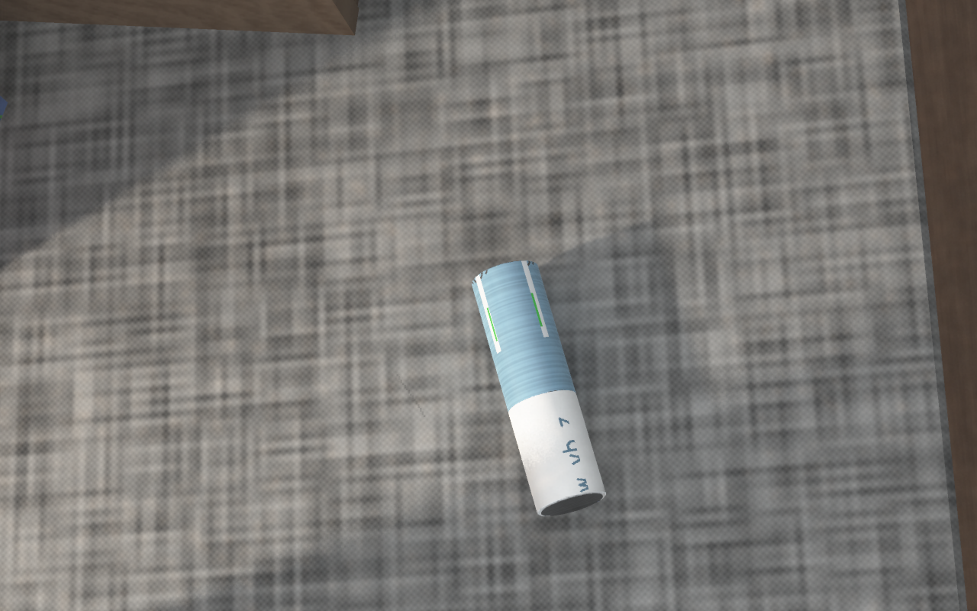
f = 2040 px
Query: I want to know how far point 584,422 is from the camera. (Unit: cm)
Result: 52.5
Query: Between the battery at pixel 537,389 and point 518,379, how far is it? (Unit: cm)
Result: 0.6
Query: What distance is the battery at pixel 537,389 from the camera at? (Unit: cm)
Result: 52.2
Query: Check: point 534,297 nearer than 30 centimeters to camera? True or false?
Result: False.
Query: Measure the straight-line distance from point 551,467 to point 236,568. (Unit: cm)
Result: 9.2
